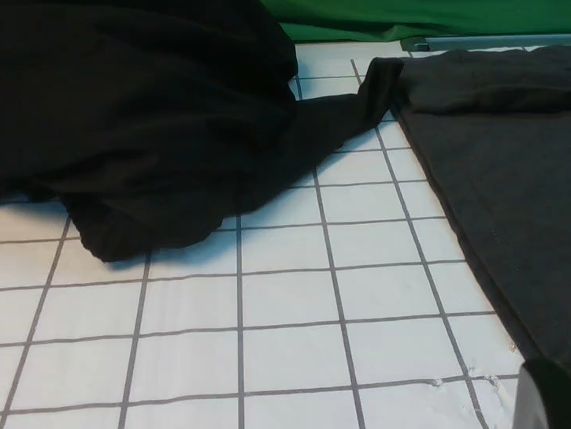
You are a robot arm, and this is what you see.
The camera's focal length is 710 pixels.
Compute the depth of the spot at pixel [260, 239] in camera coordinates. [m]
0.383 meters

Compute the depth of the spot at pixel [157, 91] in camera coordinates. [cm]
36.6 centimeters

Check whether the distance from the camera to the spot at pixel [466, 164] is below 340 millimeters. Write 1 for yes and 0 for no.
0

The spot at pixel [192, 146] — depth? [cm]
35.7 centimeters

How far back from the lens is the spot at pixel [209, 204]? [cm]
36.5 centimeters

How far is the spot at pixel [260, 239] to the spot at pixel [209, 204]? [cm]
3.6 centimeters

